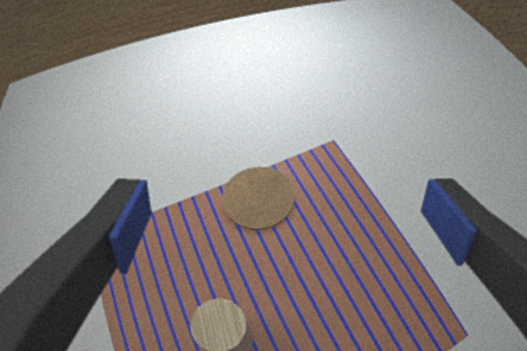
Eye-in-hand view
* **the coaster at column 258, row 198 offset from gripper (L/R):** left by 0.5 cm
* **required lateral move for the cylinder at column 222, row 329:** left
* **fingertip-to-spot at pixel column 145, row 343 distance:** 35.4 cm
